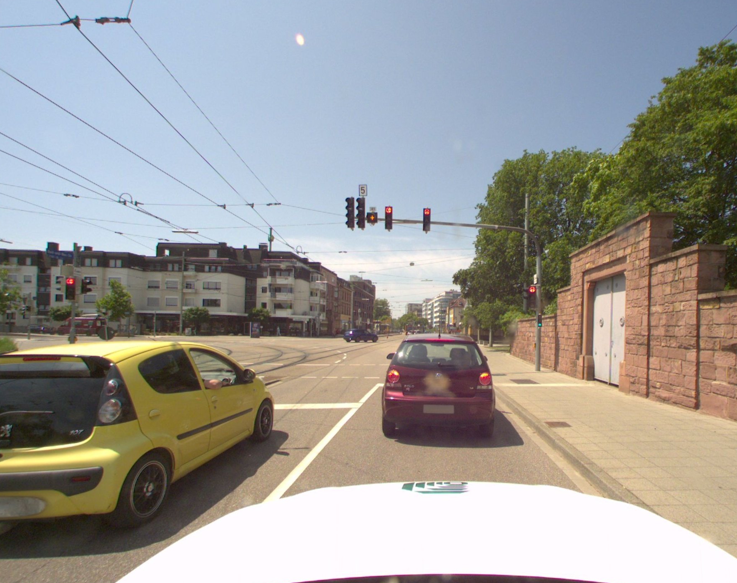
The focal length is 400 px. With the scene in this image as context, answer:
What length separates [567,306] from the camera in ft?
41.8

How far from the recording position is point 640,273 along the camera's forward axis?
8.04 m

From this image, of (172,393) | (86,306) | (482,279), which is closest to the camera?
(172,393)

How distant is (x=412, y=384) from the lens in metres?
5.39

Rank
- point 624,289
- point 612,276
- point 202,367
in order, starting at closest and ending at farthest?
point 202,367 → point 624,289 → point 612,276

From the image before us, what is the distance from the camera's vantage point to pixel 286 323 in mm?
74393

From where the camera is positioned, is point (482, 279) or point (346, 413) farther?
point (482, 279)

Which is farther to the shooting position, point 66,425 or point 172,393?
point 172,393

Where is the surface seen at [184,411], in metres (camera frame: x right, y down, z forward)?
(-1.66, 1.11, 3.96)

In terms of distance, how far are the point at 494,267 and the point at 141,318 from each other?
206 ft

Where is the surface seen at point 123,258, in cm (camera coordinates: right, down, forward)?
(-3674, -459, 6936)

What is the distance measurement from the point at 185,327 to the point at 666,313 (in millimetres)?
73621

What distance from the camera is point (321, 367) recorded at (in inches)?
640

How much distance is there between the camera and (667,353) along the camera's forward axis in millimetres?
6914

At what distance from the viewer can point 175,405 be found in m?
3.90

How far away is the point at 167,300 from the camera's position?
71057 mm

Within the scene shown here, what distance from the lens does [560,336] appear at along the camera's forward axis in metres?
13.4

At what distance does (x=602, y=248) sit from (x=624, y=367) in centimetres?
334

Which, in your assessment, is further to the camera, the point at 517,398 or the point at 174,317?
the point at 174,317

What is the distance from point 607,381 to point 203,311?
2508 inches

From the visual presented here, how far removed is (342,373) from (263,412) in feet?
27.6

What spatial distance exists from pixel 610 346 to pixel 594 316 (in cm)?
144

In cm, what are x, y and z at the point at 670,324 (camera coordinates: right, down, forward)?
(577, 59, 690)
